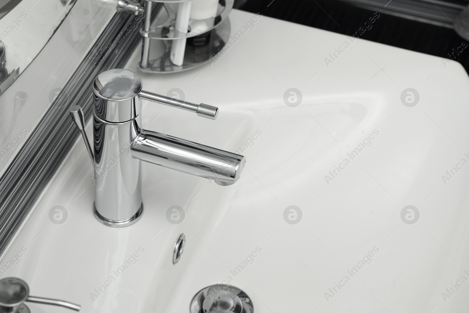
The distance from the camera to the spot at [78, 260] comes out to 68.2 cm.
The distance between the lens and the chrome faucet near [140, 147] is 64.1 cm.
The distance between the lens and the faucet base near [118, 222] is 71.5 cm.
